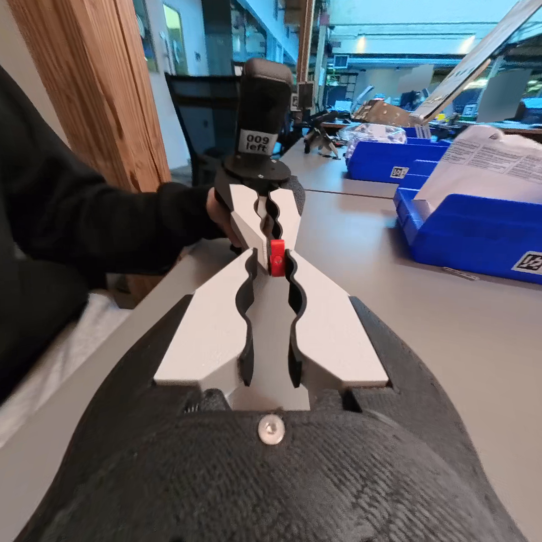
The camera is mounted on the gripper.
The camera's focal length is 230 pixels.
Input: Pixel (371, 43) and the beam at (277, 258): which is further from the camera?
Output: Pixel (371, 43) is deeper.
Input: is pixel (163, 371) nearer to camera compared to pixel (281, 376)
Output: Yes.
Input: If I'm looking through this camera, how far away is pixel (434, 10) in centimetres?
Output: Close to 423.5 centimeters.
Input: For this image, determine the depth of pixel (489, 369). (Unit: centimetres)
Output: Roughly 19.7 centimeters.
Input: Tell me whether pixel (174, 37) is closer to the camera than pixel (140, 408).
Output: No.
